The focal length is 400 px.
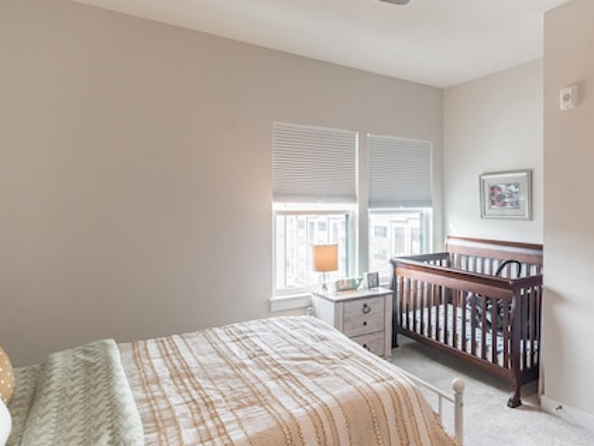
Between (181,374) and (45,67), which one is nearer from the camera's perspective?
(181,374)

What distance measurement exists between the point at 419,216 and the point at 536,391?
203cm

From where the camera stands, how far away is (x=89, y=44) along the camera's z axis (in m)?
2.76

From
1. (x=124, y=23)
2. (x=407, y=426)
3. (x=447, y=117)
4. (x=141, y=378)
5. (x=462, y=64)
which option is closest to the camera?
(x=407, y=426)

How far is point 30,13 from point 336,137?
2229 millimetres

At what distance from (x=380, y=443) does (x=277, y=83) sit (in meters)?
2.75

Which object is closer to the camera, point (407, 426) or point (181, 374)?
point (407, 426)

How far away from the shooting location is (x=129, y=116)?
9.41 feet

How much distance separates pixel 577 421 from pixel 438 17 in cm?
273

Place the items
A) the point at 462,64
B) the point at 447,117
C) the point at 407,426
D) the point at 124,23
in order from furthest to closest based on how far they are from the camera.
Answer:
the point at 447,117 > the point at 462,64 > the point at 124,23 > the point at 407,426

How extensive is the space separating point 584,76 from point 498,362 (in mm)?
1935

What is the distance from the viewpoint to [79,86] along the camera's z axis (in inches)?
108

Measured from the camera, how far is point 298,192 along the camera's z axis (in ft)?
11.3

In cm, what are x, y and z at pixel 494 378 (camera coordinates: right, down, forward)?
(153, 121, 291)

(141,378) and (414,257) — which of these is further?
(414,257)

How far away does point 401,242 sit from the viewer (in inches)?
161

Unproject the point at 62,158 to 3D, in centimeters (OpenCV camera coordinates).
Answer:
(-143, -40, 272)

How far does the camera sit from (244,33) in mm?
3017

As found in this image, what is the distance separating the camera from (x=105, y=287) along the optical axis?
2839 mm

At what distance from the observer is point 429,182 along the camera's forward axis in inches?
163

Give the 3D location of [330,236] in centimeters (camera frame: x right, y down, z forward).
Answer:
(34, 12, 372)

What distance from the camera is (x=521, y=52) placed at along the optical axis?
306 cm

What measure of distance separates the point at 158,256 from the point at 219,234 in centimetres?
44
